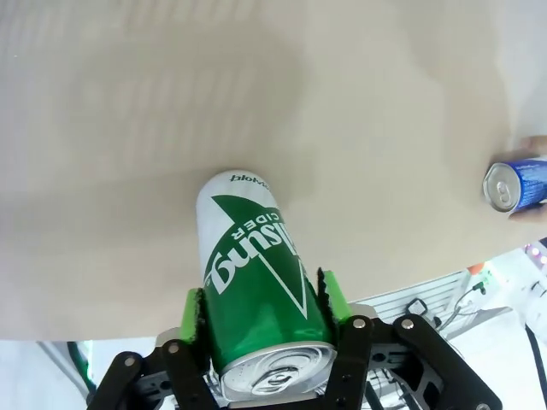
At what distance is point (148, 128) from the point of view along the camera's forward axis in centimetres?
17.4

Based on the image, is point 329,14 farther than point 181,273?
No

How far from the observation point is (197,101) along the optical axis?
0.173 metres

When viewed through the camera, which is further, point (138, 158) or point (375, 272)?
point (375, 272)

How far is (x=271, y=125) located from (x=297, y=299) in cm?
11.9

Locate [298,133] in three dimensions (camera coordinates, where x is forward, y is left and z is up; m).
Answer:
(0.202, -0.017, 0.051)

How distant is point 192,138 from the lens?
0.186 meters

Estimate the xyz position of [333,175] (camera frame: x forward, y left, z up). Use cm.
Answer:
(22.8, -4.5, 2.6)

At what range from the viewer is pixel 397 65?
189 millimetres

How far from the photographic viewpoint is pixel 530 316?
0.480m

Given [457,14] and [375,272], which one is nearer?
[457,14]

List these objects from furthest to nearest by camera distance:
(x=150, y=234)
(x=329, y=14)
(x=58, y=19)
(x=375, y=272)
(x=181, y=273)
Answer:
(x=375, y=272) > (x=181, y=273) > (x=150, y=234) > (x=329, y=14) > (x=58, y=19)

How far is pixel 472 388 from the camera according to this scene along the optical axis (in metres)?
0.068

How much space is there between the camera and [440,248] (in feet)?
1.053

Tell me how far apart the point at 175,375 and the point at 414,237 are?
275 millimetres

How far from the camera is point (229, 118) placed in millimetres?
185

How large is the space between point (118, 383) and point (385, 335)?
0.094m

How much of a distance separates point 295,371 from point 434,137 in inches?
8.48

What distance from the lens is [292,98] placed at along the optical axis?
0.615 feet

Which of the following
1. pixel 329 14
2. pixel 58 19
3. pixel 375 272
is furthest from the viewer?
pixel 375 272

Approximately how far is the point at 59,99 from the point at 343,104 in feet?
0.602

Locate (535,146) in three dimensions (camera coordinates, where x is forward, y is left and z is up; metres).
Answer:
(0.278, -0.322, 0.079)
